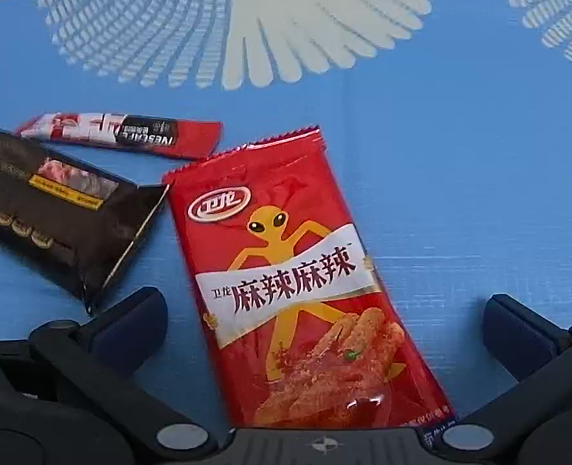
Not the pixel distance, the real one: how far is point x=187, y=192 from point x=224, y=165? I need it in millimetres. roughly 17 millimetres
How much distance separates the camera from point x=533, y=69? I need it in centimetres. roughly 21.8 centimetres
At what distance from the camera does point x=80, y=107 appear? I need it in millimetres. roughly 213 millimetres
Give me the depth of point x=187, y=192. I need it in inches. roughly 6.7 inches
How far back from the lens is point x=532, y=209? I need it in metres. roughly 0.167 metres
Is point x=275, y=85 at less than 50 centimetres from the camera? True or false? true
